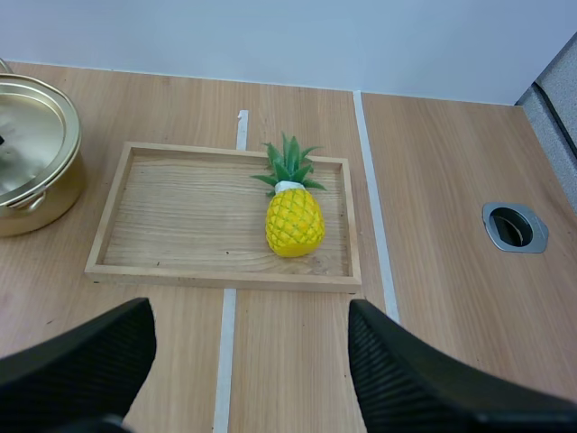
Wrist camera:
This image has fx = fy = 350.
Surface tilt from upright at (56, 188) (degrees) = 19
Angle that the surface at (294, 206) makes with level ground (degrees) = 11
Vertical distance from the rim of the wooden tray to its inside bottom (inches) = 0.6
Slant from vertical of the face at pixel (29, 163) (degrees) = 80
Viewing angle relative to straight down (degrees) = 31
